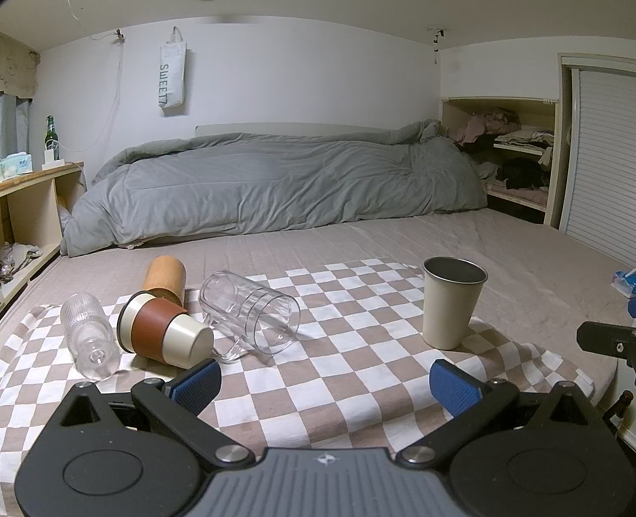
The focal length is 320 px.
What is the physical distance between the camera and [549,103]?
1011 mm

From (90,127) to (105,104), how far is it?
0.124m

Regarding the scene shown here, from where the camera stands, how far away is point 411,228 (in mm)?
1163

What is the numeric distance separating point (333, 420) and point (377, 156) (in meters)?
1.310

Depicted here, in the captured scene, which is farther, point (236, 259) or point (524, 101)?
point (524, 101)

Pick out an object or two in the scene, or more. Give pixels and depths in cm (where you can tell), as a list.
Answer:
- wooden cup (164, 276): 42.3 cm
- ribbed glass (86, 334)
- checkered cloth (360, 359): 36.0 cm
- grey duvet (275, 186): 115.4 cm
- clear mug (252, 311)

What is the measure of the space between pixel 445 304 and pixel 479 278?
0.062 m

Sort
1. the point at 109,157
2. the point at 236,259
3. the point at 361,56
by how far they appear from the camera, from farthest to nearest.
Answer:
the point at 361,56
the point at 109,157
the point at 236,259

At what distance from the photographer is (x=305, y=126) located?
1.447m

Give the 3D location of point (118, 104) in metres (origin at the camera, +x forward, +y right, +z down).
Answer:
(1.098, -0.901, -0.719)

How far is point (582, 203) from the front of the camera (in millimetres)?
1002

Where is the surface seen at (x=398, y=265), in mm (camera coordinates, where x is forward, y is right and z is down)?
(627, 162, 14)

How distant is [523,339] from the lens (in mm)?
494

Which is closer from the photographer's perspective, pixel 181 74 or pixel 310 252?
pixel 310 252

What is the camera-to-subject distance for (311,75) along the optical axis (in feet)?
4.523

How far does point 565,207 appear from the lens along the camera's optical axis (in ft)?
3.585

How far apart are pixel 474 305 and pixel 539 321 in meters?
0.345

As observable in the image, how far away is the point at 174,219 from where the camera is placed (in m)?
0.985
